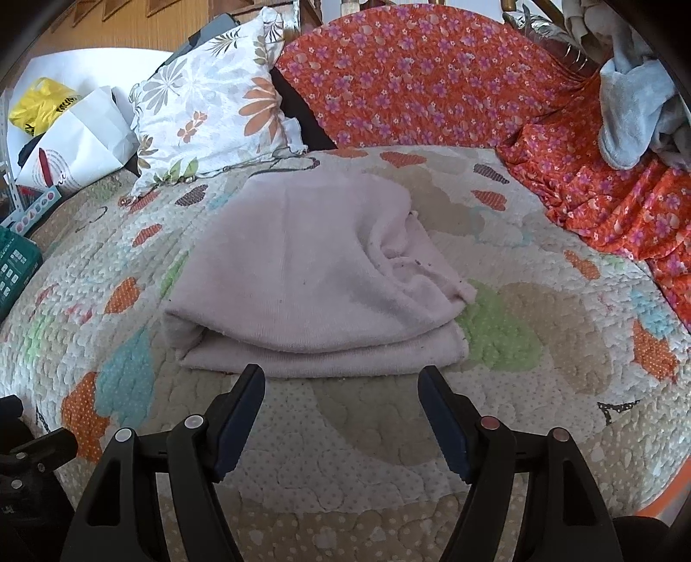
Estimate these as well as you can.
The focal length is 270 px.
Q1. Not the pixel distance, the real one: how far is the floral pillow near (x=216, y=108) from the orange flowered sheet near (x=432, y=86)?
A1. 46.5 centimetres

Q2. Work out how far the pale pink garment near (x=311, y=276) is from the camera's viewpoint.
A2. 17.2 centimetres

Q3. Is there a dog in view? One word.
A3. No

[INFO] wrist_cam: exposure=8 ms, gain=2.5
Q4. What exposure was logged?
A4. 8 ms

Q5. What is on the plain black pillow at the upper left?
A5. The pillow at the upper left is white with a floral and leaf print, not plain black, and nothing is clearly resting on it.

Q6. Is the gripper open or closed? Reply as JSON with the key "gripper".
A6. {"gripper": "open"}

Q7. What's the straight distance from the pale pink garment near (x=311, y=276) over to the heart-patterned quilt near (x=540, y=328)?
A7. 18.5 centimetres

